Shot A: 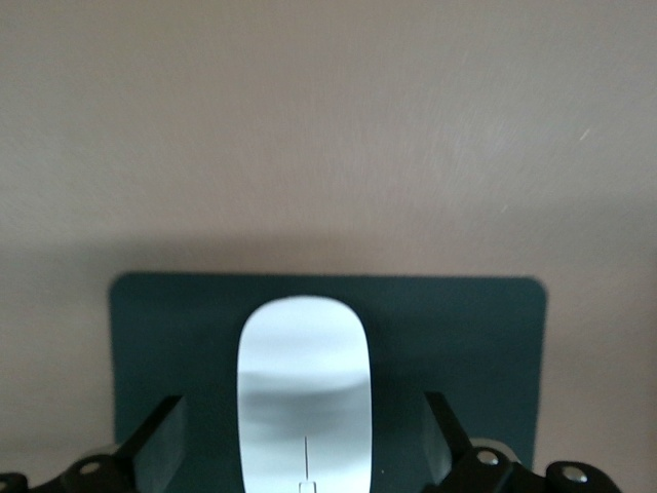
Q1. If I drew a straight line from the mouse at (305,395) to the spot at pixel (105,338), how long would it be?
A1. ~9.8 cm

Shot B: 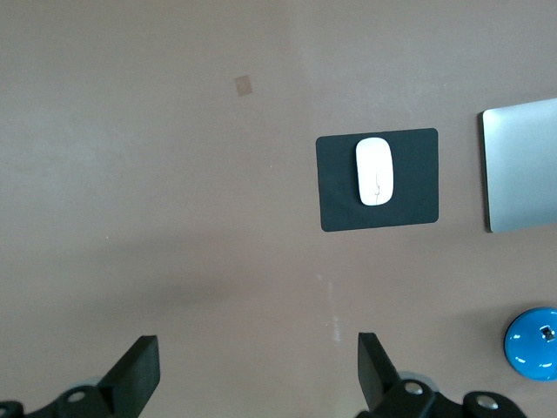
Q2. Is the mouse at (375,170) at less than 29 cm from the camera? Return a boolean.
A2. false

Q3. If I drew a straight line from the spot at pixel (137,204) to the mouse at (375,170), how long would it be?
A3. ~40.6 cm

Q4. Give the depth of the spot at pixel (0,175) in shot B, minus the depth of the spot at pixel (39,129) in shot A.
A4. 38.7 cm

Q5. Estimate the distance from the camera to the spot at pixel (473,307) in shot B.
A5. ~61.9 cm

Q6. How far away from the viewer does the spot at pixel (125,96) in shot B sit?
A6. ~54.3 cm

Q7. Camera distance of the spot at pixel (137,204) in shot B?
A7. ~57.3 cm

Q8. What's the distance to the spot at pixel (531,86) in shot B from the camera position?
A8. ~55.2 cm

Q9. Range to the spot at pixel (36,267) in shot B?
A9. ~58.9 cm

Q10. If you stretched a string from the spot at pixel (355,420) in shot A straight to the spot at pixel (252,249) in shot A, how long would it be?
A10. ~9.0 cm

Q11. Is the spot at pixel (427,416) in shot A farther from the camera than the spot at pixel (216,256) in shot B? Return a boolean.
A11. false

